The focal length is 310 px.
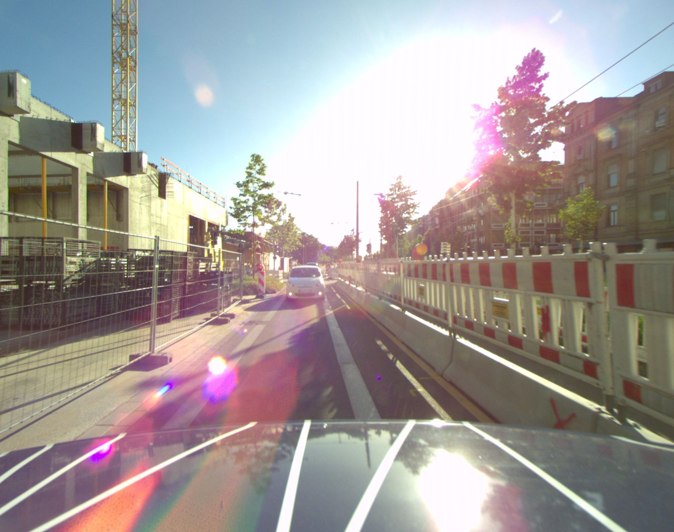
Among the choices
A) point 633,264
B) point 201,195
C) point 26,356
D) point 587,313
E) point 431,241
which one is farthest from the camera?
point 431,241

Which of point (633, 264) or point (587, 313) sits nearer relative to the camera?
point (587, 313)

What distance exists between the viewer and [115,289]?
8.85m

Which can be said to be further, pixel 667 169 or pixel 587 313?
pixel 667 169

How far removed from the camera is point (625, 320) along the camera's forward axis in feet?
6.30

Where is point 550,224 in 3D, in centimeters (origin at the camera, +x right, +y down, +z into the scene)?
(4231, -840, 6652)

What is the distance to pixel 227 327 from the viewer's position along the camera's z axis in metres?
8.04

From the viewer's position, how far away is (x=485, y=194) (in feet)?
26.4

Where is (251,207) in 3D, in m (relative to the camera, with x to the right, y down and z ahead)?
(-5.58, -3.70, 19.27)

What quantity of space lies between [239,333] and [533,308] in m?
6.40

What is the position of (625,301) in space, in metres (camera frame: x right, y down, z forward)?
(1.59, 0.20, 1.89)

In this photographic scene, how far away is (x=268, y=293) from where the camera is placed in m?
16.0

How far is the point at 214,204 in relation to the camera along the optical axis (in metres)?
29.7

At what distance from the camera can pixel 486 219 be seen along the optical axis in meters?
67.9

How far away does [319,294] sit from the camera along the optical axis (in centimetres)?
1364

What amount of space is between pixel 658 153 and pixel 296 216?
36.9m

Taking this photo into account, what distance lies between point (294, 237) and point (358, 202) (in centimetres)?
1484

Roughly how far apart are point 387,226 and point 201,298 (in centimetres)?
1129

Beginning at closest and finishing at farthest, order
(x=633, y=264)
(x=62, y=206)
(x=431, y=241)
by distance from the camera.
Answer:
(x=62, y=206) → (x=633, y=264) → (x=431, y=241)

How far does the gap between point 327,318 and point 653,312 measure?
798 cm

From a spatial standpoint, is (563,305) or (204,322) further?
(204,322)

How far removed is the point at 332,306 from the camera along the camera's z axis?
11807 mm

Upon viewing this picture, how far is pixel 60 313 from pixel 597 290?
20.6 metres
